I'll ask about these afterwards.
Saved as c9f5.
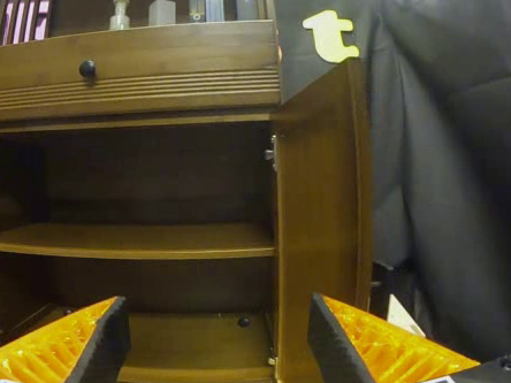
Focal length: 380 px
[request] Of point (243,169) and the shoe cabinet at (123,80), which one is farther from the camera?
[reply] Point (243,169).
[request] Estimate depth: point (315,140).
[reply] Roughly 333 mm.
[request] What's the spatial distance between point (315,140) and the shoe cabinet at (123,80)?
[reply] Roughly 326 mm.
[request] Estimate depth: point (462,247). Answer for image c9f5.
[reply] Roughly 942 mm.
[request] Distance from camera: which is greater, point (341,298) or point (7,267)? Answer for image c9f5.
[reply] Point (7,267).
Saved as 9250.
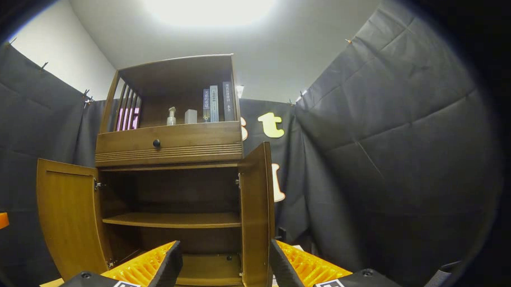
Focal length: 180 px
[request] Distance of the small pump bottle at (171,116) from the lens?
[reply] Roughly 825 mm.
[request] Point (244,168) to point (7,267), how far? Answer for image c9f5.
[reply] Roughly 573 mm.
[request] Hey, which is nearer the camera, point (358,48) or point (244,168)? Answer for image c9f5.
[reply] Point (244,168).
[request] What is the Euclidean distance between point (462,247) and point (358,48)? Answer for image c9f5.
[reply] Roughly 927 mm.
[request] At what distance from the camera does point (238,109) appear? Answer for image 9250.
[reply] Roughly 652 mm.
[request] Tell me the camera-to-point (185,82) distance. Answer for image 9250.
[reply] Roughly 891 mm.
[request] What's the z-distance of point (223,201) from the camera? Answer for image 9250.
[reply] Roughly 808 mm.
